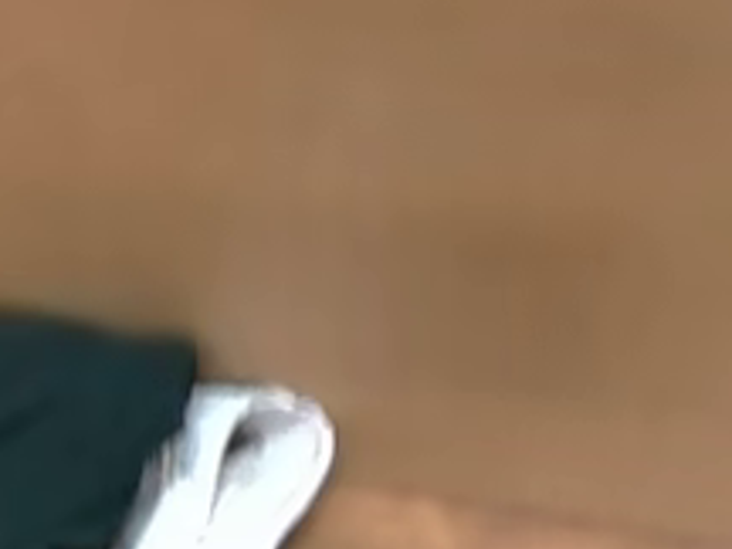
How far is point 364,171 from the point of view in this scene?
321mm

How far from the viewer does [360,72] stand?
287 mm

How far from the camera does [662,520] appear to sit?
48.4 centimetres

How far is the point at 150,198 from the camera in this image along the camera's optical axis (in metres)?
0.355

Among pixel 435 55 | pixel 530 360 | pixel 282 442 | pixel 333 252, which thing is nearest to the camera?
pixel 435 55

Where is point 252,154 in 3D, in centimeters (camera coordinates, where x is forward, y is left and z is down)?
(32.4, 3.4, -3.5)

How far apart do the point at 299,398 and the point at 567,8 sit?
0.243 meters

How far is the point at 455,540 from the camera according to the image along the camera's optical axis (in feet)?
1.683

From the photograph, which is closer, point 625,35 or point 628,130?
point 625,35

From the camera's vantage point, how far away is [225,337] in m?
0.427

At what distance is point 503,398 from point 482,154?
142 millimetres

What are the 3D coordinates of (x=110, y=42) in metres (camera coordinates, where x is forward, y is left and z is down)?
(0.295, 0.069, -0.062)

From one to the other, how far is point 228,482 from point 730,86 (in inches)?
10.43

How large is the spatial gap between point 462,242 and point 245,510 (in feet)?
0.550

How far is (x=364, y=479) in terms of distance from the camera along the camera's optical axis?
0.522 meters

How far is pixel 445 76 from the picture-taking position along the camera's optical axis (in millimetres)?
282

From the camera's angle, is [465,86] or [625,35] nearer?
[625,35]

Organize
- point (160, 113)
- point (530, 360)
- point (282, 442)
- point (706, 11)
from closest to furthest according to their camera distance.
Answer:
point (706, 11), point (160, 113), point (530, 360), point (282, 442)

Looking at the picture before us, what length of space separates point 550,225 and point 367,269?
2.66 inches

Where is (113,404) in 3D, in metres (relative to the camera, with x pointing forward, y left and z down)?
(0.398, 0.094, 0.048)

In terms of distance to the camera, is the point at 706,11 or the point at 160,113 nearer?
the point at 706,11

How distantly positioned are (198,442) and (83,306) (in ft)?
0.232

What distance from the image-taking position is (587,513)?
19.52 inches
